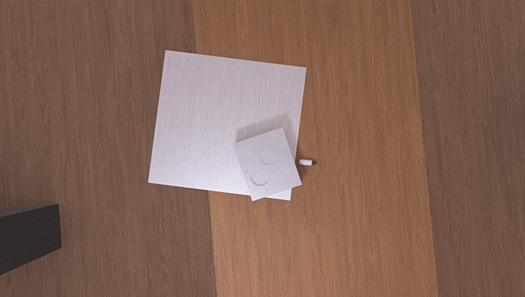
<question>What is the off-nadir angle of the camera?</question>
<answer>Approximately 1°</answer>
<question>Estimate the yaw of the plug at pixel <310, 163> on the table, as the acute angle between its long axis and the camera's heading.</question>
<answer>Approximately 85°</answer>
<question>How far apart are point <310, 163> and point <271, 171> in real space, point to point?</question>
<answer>Approximately 11.3 cm</answer>
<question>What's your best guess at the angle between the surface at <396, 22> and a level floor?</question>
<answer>Approximately 0°</answer>
